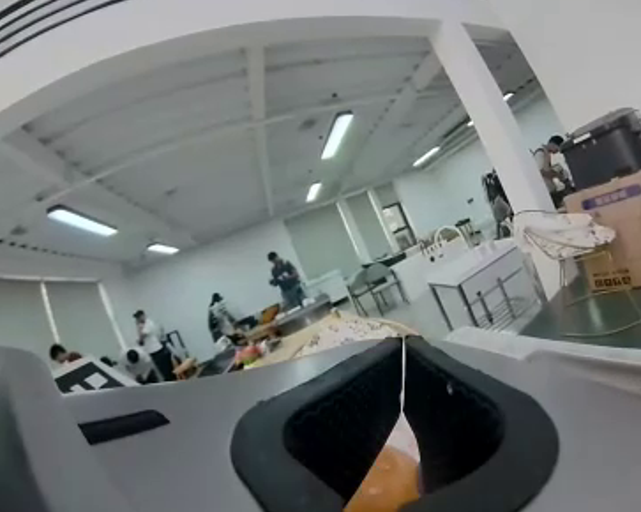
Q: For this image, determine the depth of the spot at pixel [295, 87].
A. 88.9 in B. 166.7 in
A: A. 88.9 in
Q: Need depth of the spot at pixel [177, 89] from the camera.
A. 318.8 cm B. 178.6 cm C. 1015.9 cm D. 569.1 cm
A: B. 178.6 cm
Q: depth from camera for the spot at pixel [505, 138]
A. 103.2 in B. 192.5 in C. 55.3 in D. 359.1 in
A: C. 55.3 in
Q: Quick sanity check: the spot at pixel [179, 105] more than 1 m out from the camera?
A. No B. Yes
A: B. Yes
